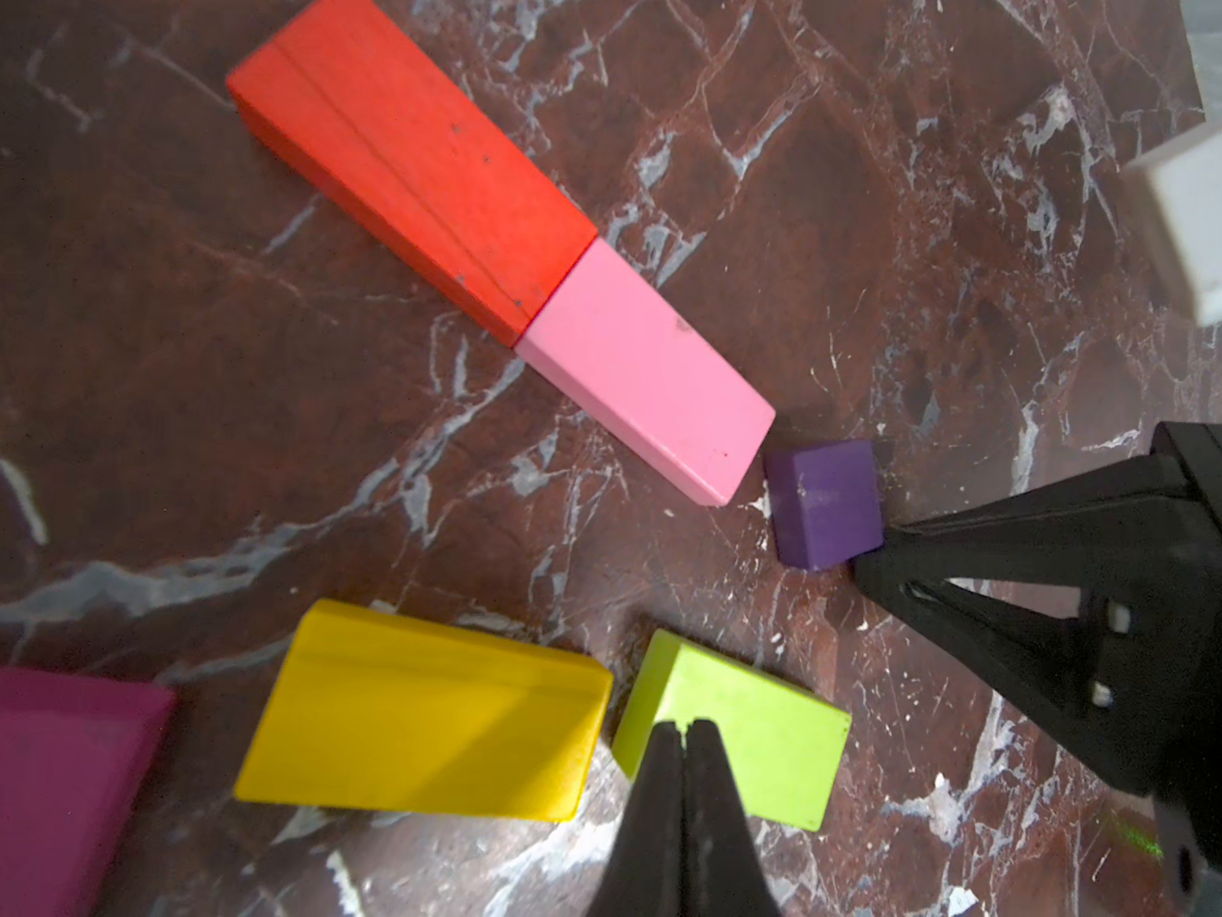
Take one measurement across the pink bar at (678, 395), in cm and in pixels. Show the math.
Actual size ≈ 6.0 cm
Opposite edges: (554, 292), (753, 458)
Size in the image = sqrt((753 - 554)^2 + (458 - 292)^2) = 259 px
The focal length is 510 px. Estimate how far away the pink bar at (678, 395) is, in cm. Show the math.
Depth = focal length * actual size / size in the image = 510 * 6.0 / 259 = 11.8 cm
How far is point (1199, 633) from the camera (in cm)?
10.4
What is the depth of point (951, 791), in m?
0.18
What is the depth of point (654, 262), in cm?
13.7
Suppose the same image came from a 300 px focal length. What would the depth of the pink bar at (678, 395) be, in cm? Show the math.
Depth = focal length * actual size / size in the image = 300 * 6.0 / 259 = 6.9 cm
